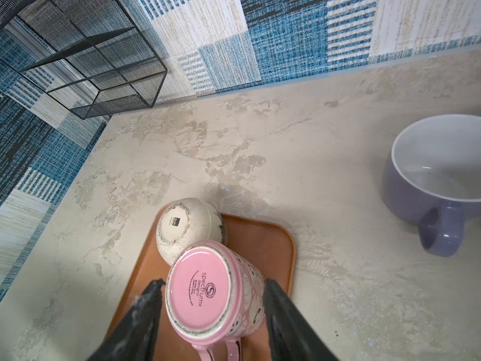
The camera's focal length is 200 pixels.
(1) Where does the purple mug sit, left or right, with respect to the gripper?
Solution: right
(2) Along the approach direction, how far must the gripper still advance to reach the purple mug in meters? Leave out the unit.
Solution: 0.156
